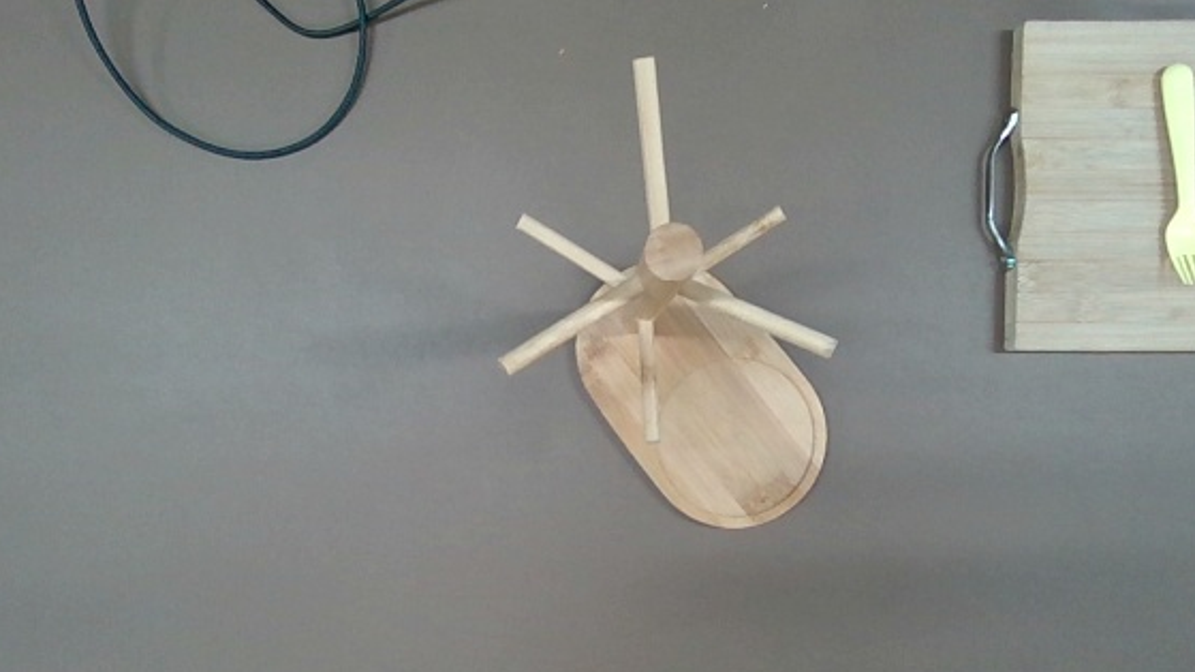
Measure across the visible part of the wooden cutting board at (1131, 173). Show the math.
True span: about 23.7 cm
Edge pixels: (1131, 22), (1131, 349)
Span in the image = 349 - 22 = 327 px
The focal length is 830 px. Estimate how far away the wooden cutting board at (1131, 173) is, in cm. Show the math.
Depth = focal length * true span / span in the image = 830 * 23.7 / 327 = 60.2 cm
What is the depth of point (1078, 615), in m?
0.643
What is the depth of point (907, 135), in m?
0.620
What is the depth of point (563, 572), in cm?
64.2
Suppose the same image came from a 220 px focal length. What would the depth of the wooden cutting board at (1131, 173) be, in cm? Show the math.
Depth = focal length * true span / span in the image = 220 * 23.7 / 327 = 15.9 cm
